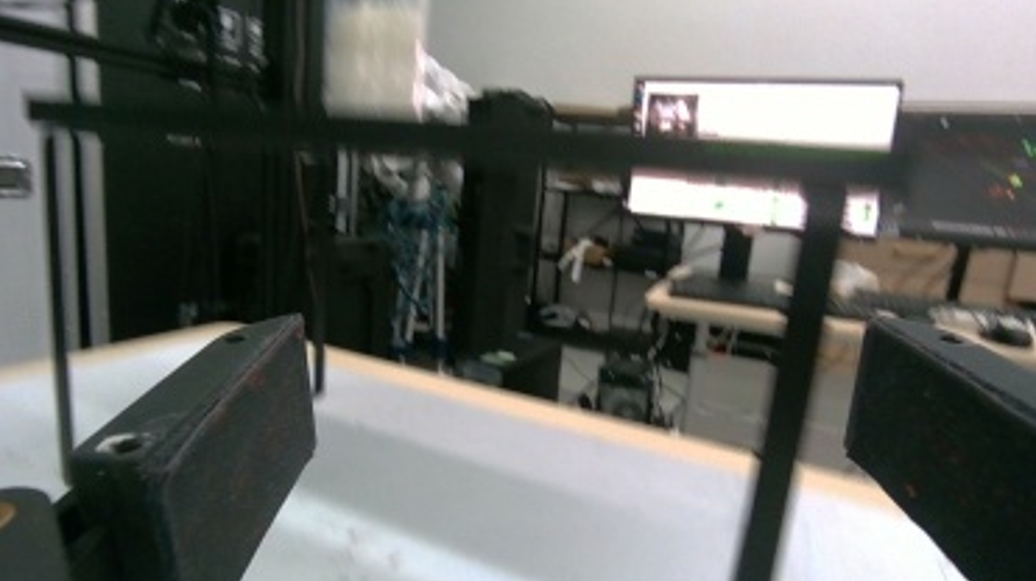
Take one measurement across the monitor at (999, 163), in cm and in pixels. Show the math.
Physical size ≈ 29.2 cm
Edges: (999, 113), (999, 247)
Size in pixels = 247 - 113 = 134 px
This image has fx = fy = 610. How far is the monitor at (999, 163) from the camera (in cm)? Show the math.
Distance from the camera = focal length × physical size / size in pixels = 610 × 29.2 / 134 = 132.9 cm
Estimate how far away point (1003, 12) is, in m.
2.371
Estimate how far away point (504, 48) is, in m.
3.373
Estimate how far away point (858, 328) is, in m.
1.147
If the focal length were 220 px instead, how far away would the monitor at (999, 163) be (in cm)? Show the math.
Distance from the camera = focal length × physical size / size in pixels = 220 × 29.2 / 134 = 47.9 cm
